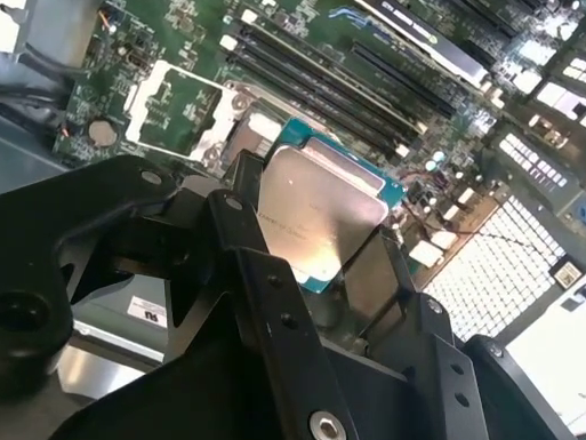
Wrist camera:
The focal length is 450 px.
Next, the distance between the spot at (321, 61) and the spot at (488, 102). I need it in centimeters. approx. 11.6 cm
If you measured straight from the spot at (470, 210) to the spot at (267, 85) with a ruler, what would you get? I need it in centimeters. approx. 18.5 cm
Guess how far the spot at (315, 422) is from the lens. I need it in centimeters. approx. 6.2 cm
Depth estimate for the spot at (181, 62), please. I need it in centimeters. approx. 31.8 cm
Is the spot at (488, 102) farther from the camera than the spot at (354, 311)? True or false? true
Find the depth of the spot at (321, 61). I need it in centimeters. approx. 31.6 cm
Need depth of the spot at (267, 85) from the camera. I need it in centimeters. approx. 32.5 cm
